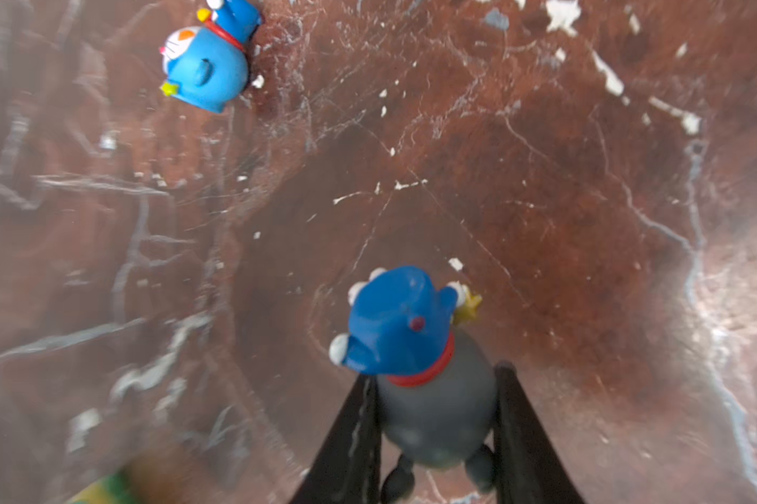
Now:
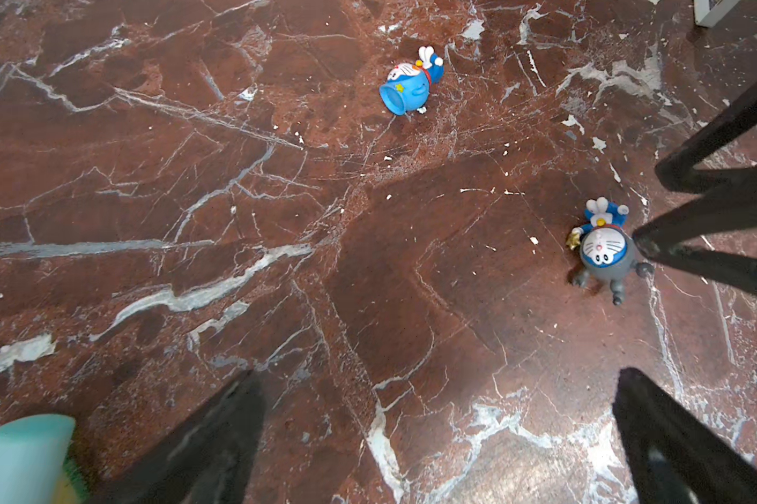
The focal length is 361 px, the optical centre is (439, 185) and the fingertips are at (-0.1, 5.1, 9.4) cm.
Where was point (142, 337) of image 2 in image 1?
[135, 410]
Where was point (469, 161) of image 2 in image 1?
[336, 147]
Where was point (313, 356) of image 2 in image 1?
[245, 434]
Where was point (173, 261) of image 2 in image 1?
[127, 342]
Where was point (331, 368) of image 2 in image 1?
[262, 448]
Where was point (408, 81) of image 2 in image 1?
[179, 68]
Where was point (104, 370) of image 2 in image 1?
[128, 437]
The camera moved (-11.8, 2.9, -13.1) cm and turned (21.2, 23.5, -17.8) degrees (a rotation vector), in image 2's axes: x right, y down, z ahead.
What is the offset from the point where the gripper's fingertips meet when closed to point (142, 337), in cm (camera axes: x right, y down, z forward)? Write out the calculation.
Same point in image 1: (135, 410)
Lens distortion: small
Without the rotation = (135, 410) rotated by (-21.2, -23.5, 17.8) degrees = (-1025, 779)
Parallax in x = -1025 - 142 = -1167 px
Pixels from centre = -1025 - 439 = -1464 px
Depth = (focal length × move right - pixels from centre × move ahead) / parallax = (361 × (-11.8) - (-1464) × (-13.1)) / (-1167) = (-4259.8 - 19178.4) / (-1167) = -23438.2 / (-1167) = 20.1 cm
Right of the camera ≈ -16.5 cm
Down from the camera ≈ 7.9 cm
Offset = (right, down, depth) - fingertips = (-16.5, 7.9, 20.1) - (-0.1, 5.1, 9.4) = (-16.4, 2.8, 10.7) cm
Is that point where the fingertips would close? no
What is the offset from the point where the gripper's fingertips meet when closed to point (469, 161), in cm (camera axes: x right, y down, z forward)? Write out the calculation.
Same point in image 1: (336, 147)
Lens distortion: small
Without the rotation = (336, 147) rotated by (-21.2, -23.5, 17.8) degrees = (140, 224)
Parallax in x = 140 - 469 = -329 px
Pixels from centre = 140 - 439 = -299 px
Depth = (focal length × move right - pixels from centre × move ahead) / parallax = (361 × (-11.8) - (-299) × (-13.1)) / (-329) = (-4259.8 - 3916.9) / (-329) = -8176.7 / (-329) = 24.9 cm
Right of the camera ≈ 2.1 cm
Down from the camera ≈ -1.5 cm
Offset = (right, down, depth) - fingertips = (2.1, -1.5, 24.9) - (-0.1, 5.1, 9.4) = (2.2, -6.6, 15.5) cm
Is that point where the fingertips would close? no
